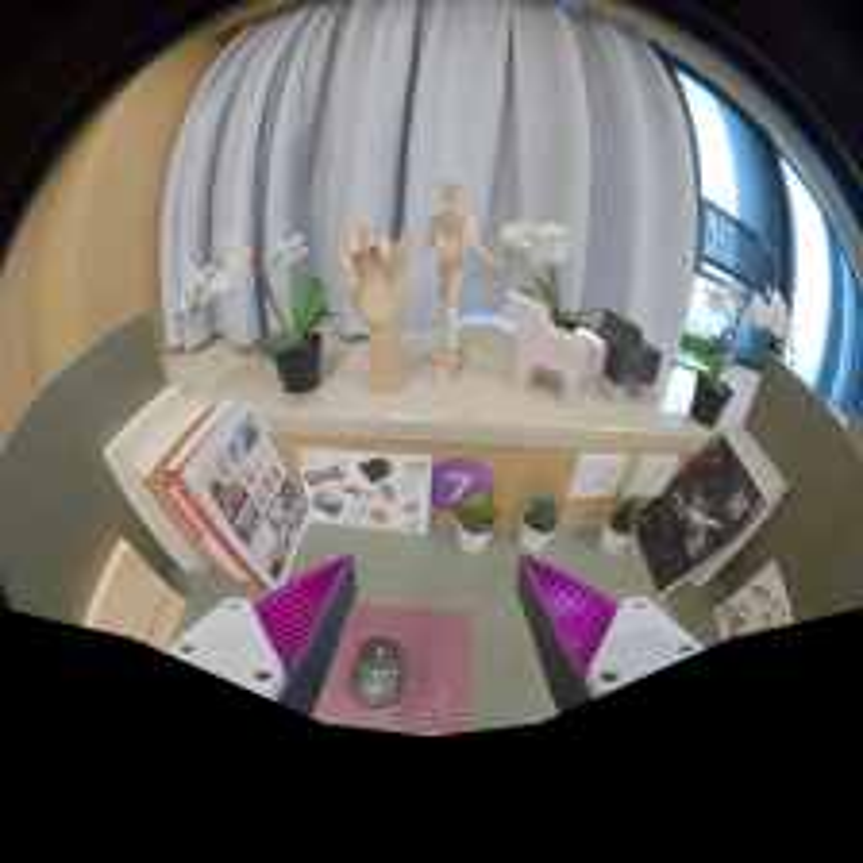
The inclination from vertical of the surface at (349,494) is 10 degrees.
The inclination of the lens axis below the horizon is 35 degrees.
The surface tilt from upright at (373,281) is 12 degrees.
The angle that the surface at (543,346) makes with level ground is 88 degrees.
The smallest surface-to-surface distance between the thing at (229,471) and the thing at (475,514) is 261 millimeters.
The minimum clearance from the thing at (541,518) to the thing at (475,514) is 48 millimeters.
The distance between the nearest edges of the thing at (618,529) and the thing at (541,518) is 90 millimeters.
